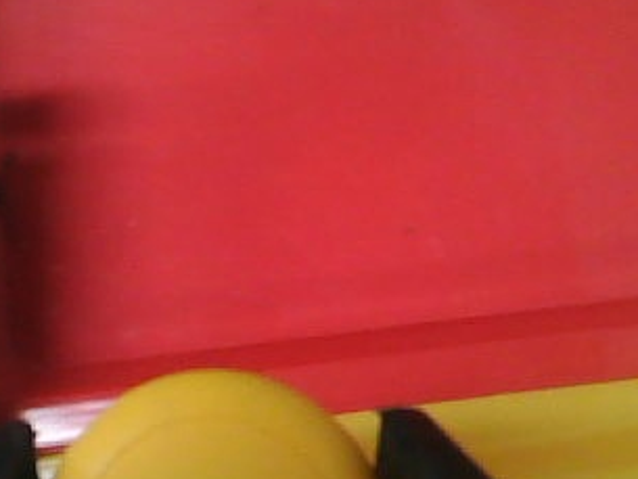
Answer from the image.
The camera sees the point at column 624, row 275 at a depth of 0.312 m.
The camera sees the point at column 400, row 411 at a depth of 0.108 m.
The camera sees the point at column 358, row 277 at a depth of 0.306 m.
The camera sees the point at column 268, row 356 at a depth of 0.286 m.
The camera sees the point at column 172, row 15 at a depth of 0.320 m.
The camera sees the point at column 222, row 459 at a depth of 0.099 m.
